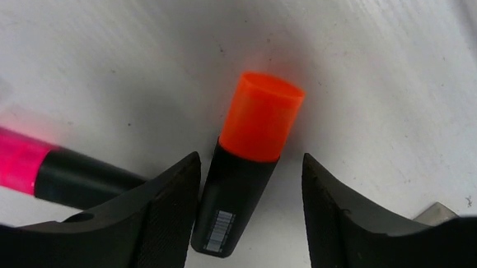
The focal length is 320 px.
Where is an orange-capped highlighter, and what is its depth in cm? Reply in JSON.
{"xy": [266, 103], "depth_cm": 12.0}
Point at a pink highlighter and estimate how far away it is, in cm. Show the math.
Position in the image: (37, 168)
Edges: (57, 202), (73, 151)
Apparent span = √((73 − 57)² + (202 − 151)²) = 53 px
Real span ≈ 2.5 cm
Distance from the camera = focal length × real span ÷ apparent span = 320 × 2.5 ÷ 53 = 15.1 cm
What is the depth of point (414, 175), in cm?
15.5
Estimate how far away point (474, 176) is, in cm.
15.4
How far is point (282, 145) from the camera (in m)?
0.135
